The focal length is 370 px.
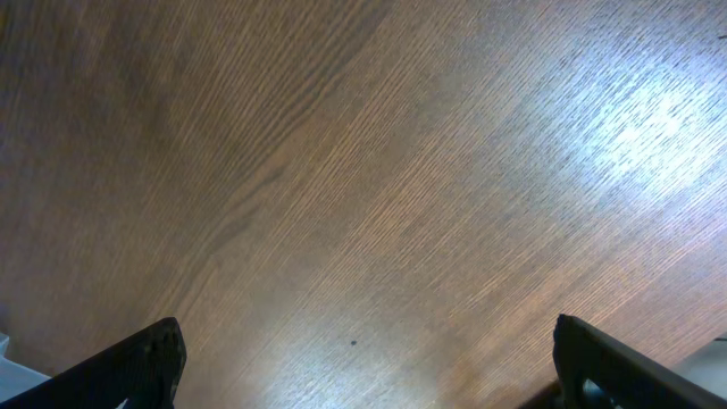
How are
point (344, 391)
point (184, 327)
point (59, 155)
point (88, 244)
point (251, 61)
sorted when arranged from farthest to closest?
point (344, 391), point (184, 327), point (88, 244), point (59, 155), point (251, 61)

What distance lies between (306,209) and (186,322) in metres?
0.158

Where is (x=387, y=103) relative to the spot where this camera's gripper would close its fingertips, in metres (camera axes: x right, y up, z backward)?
(0.018, 0.099, -0.144)

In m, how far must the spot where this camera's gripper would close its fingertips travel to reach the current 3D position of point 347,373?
0.276

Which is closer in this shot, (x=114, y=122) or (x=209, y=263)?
(x=114, y=122)

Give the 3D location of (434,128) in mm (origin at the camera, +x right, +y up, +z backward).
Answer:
(49, 49, -244)

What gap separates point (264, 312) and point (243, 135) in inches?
6.05

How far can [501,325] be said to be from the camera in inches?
12.33

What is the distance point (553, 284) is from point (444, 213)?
11.3cm

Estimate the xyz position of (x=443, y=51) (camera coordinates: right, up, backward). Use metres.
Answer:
(0.051, 0.093, -0.225)

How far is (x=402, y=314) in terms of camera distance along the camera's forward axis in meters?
0.311

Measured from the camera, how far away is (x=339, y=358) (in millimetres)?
334

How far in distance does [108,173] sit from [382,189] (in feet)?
0.651

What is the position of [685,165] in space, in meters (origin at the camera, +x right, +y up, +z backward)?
(0.223, 0.026, -0.250)

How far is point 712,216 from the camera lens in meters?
0.266

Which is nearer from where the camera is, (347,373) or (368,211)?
(368,211)

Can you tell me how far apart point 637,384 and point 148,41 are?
0.277 metres

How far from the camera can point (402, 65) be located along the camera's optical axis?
22.9 centimetres

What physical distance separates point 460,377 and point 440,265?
0.420 ft

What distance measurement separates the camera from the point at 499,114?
0.785 ft

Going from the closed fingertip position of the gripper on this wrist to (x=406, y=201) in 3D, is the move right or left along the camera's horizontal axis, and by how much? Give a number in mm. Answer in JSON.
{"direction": "right", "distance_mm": 33}

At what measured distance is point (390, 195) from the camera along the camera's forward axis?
26.6 cm

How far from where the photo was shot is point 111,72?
23.5cm

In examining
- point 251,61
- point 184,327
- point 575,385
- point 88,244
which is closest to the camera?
point 575,385

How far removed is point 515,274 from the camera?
0.291 metres

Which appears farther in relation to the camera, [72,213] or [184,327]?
[184,327]

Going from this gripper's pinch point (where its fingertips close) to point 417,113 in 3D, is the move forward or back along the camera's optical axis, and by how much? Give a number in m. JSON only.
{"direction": "forward", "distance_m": 0.146}
